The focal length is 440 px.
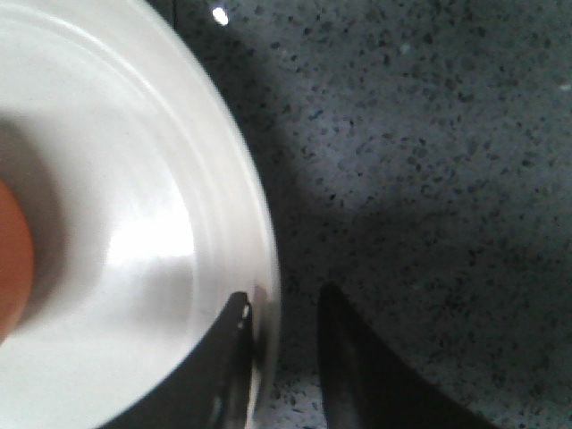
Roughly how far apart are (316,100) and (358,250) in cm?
4.7

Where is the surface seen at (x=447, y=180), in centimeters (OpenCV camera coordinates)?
(4.9, -0.7, 13.1)

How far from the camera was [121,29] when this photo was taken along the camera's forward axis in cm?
11.4

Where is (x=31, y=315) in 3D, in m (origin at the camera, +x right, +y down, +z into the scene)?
(-0.080, 0.035, 0.142)

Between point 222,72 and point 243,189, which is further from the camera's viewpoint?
point 222,72

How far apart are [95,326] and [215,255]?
4.8cm

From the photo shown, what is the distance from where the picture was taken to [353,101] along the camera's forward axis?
0.431ft

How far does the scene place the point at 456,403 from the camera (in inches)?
2.60

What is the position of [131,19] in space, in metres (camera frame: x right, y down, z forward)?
(-0.037, -0.045, 0.109)

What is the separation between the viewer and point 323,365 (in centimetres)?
10.2

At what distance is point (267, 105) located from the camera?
0.440 ft

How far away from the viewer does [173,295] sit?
13.6 cm

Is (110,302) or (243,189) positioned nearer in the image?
(243,189)

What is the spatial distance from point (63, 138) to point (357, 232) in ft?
0.306

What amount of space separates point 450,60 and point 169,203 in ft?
0.302

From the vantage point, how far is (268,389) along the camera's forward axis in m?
0.115

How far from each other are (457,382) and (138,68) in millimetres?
131

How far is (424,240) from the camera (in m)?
0.133

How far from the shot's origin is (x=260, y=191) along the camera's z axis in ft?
0.350

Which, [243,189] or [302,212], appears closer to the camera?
[243,189]

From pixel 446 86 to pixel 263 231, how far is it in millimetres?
69
